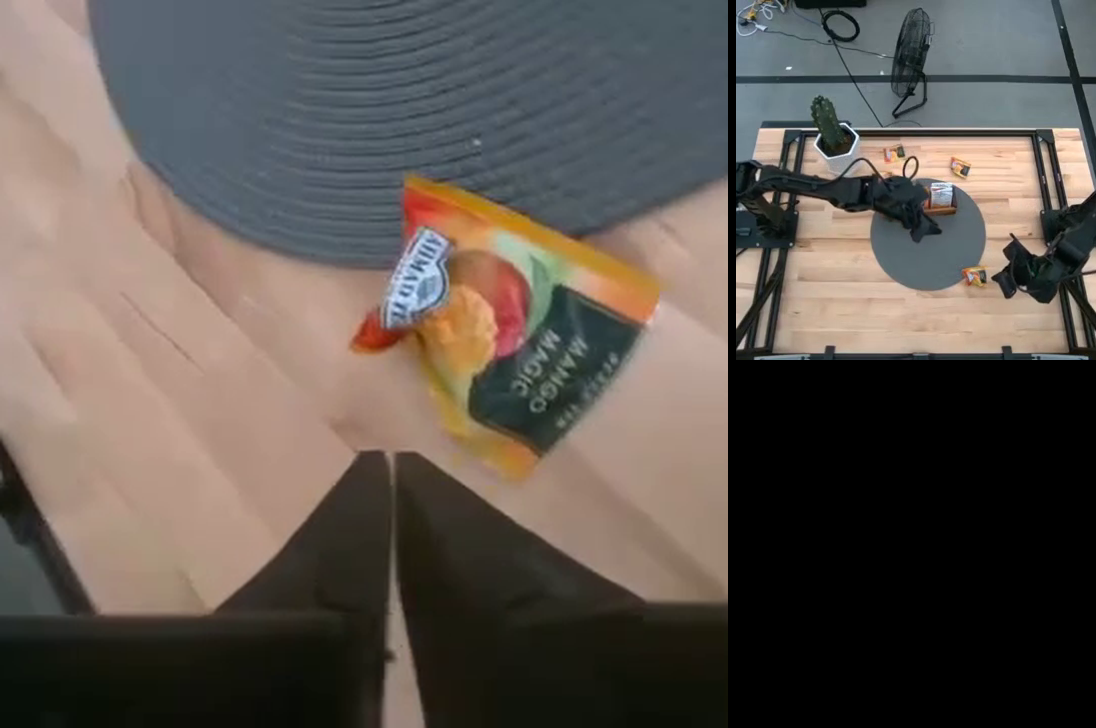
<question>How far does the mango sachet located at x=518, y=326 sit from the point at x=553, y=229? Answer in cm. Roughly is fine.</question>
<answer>Around 3cm.</answer>
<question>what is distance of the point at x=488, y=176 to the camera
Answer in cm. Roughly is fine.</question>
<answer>19cm, roughly.</answer>
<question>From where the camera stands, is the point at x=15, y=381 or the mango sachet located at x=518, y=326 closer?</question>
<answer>I'd say the mango sachet located at x=518, y=326.</answer>
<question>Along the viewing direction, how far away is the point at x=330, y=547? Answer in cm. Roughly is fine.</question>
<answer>Its depth is about 7cm.</answer>
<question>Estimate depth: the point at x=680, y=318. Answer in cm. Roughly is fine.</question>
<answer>That's 16cm.</answer>
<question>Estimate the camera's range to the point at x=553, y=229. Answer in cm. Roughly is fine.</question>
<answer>Approximately 18cm.</answer>
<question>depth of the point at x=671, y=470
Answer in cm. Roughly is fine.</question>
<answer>It's about 16cm away.</answer>
